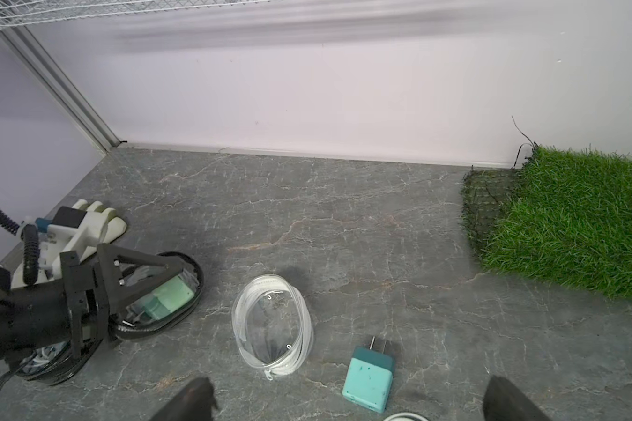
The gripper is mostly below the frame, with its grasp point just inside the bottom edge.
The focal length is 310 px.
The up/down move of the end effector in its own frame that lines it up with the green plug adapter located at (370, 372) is 17.0 cm down.
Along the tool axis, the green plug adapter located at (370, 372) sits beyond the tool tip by 14.8 cm.
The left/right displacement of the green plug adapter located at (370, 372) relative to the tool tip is 2.2 cm right.
